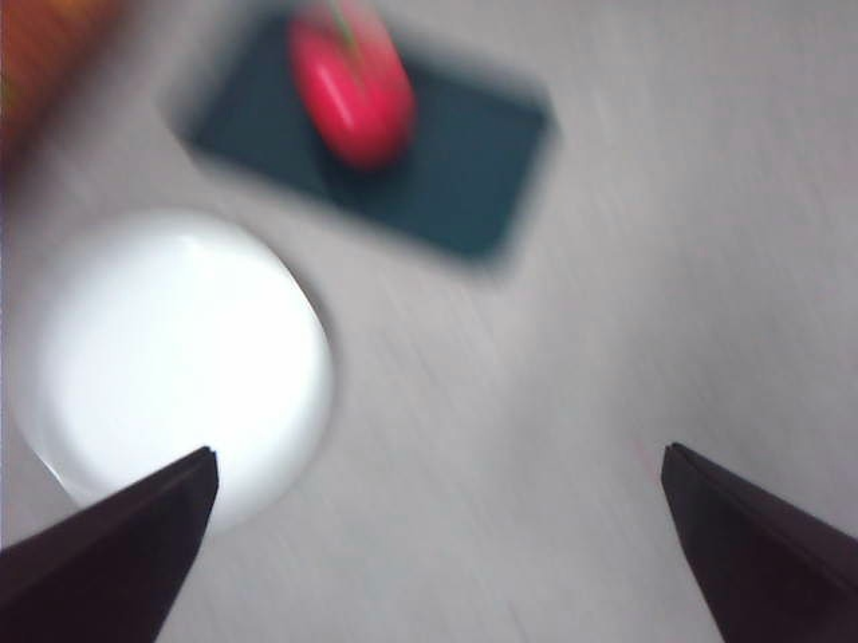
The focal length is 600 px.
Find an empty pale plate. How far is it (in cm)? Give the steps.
Location: (176, 363)
Endpoints: (80, 235), (257, 510)
Apparent size = √((257 - 80)² + (510 - 235)²) = 327 px
True size ≈ 23.1 cm
Depth = focal length · true size / apparent size = 600 · 23.1 / 327 = 42.4 cm
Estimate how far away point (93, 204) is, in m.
0.436
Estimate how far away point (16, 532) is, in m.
0.363
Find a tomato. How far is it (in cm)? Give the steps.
Location: (355, 83)
Endpoints: (304, 105), (401, 63)
Apparent size = √((401 - 304)² + (105 - 63)²) = 106 px
True size ≈ 7.5 cm
Depth = focal length · true size / apparent size = 600 · 7.5 / 106 = 42.5 cm
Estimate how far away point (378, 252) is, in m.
0.445
